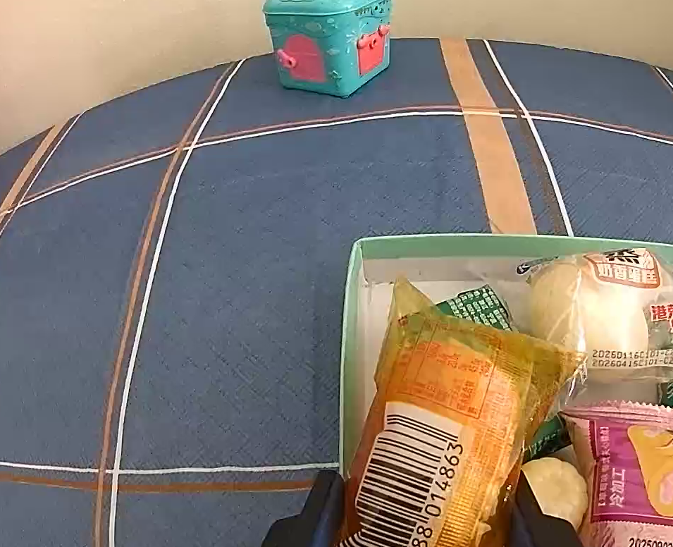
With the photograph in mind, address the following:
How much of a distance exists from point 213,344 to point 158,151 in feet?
0.627

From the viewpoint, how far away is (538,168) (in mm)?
246

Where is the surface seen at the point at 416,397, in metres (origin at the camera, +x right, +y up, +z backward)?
(0.019, -0.029, -0.098)

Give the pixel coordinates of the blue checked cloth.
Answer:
(137, 311)

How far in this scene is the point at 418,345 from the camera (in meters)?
0.107

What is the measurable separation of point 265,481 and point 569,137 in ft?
0.932

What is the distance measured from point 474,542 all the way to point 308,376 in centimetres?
11.6

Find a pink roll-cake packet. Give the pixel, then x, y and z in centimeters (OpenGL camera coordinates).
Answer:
(652, 480), at (9.0, -5.6, -8.9)

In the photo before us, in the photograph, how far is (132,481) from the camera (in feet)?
0.559

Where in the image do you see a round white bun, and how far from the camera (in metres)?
[588, 311], 0.133 metres

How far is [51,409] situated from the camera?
201 millimetres

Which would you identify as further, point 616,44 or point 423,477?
point 616,44

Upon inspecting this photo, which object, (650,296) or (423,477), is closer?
(423,477)

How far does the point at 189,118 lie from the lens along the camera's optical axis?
34.0cm

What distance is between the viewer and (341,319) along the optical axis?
201mm

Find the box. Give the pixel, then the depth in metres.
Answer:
(352, 339), 0.167 metres

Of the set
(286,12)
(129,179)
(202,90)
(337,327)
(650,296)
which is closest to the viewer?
(650,296)

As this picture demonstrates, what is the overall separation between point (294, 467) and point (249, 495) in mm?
23

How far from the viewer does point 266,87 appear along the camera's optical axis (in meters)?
0.354

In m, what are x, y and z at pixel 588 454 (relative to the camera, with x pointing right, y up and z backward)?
(0.077, -0.054, -0.109)

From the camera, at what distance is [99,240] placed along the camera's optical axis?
0.268 metres

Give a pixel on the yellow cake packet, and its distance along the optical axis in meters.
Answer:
(454, 445), 0.089 meters

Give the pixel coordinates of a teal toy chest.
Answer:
[331,39]
